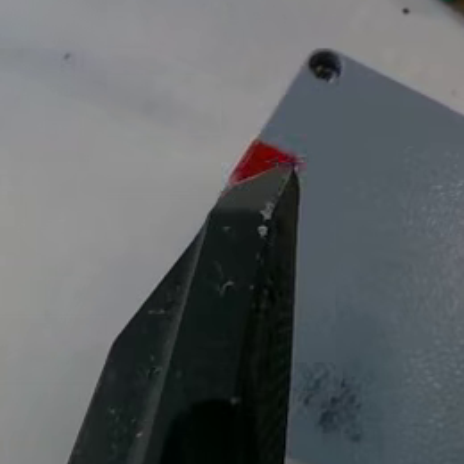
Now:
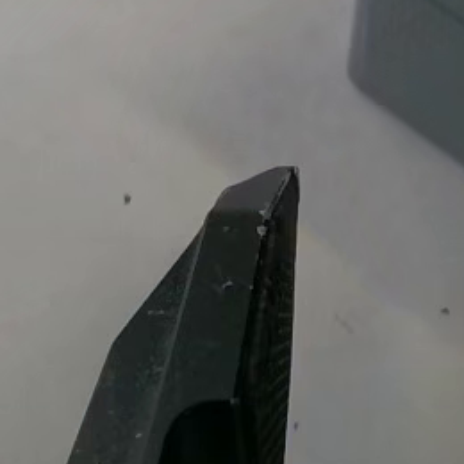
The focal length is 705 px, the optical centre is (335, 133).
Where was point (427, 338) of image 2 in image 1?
out of view
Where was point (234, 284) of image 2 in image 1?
on the gripper
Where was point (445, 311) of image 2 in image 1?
out of view
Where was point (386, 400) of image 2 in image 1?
out of view
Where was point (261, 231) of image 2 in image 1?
on the gripper
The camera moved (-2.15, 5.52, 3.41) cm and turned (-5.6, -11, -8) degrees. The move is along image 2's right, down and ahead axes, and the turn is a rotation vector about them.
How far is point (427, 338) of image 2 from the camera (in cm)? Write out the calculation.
Match in image 1: out of view, so can't triangulate
Estimated depth ~ 12.3 cm
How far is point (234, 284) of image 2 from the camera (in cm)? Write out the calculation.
Match in image 1: it moves with the camera, so can't triangulate
Estimated depth ~ 6.7 cm
